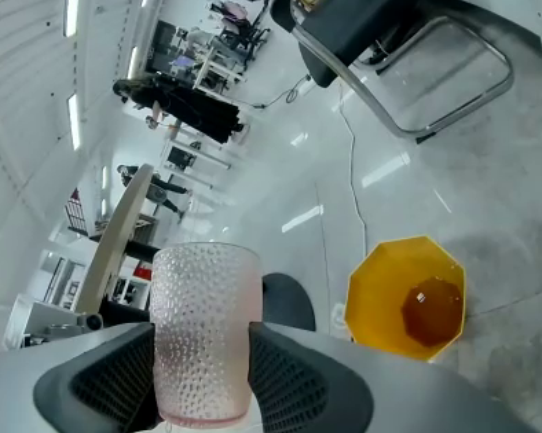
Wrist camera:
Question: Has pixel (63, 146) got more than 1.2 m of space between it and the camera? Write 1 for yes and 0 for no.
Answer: 1

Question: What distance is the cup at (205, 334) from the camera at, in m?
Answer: Measured from the camera, the cup at (205, 334) is 0.09 m away.

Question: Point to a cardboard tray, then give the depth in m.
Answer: I don't see the cardboard tray anywhere in the frame.

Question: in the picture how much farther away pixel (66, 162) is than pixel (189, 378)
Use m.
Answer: Pixel (66, 162) sits deeper in the scene than pixel (189, 378), by 2.81 m.

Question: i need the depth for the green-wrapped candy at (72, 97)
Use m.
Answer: I can't spot any green-wrapped candy.

